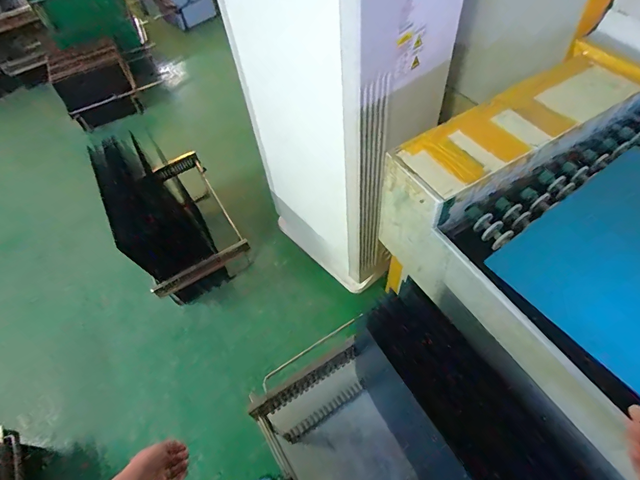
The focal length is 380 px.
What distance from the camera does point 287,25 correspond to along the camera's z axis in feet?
3.89

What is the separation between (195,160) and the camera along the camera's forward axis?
6.720ft

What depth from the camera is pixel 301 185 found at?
69.11 inches

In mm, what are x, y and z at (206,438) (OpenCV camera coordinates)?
(-450, 785, 1505)

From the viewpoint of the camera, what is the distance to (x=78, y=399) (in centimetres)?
162.0

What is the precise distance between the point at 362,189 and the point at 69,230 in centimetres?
201.3

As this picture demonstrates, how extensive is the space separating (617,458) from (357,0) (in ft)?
2.75

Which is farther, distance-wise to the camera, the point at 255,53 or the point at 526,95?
the point at 255,53

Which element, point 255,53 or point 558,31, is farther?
point 255,53

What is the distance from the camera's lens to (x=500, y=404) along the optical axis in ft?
2.36

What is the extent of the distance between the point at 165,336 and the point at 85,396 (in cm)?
38.5

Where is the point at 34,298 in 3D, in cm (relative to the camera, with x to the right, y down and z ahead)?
(-145.5, 29.8, 194.0)

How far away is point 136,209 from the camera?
1.85 meters

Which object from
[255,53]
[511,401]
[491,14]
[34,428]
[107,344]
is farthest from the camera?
[107,344]

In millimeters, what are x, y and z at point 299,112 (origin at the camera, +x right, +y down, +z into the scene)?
(-80, -507, 1514)

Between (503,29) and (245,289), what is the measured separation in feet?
4.64

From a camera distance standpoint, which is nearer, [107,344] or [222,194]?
[107,344]

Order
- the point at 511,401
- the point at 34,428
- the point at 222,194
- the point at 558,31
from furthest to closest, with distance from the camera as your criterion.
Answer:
1. the point at 222,194
2. the point at 34,428
3. the point at 558,31
4. the point at 511,401

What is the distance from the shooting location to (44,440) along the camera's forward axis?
1.50 metres

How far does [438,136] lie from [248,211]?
1.55 meters

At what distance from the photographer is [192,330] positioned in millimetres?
1775

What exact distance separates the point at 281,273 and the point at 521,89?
54.01 inches

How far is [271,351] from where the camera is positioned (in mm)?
1679
